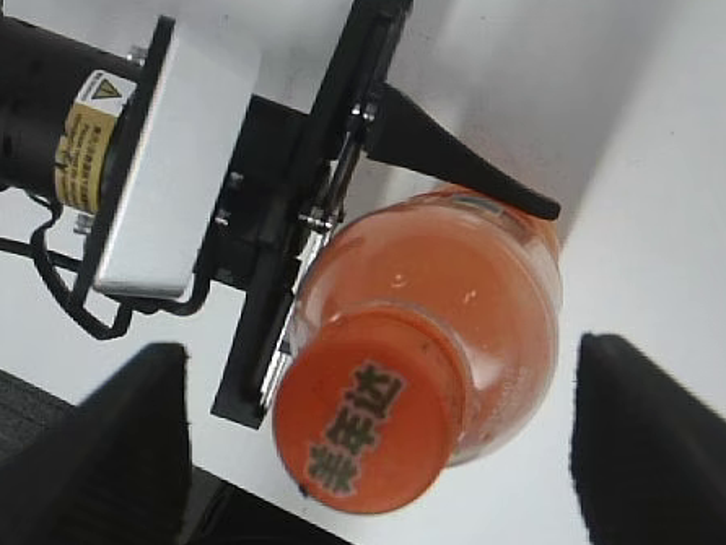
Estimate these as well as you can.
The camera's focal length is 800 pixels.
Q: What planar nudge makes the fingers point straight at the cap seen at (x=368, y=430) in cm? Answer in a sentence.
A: The sideways and vertical offset from the gripper's axis to the cap seen at (x=368, y=430) is 0.2 cm left and 0.4 cm down.
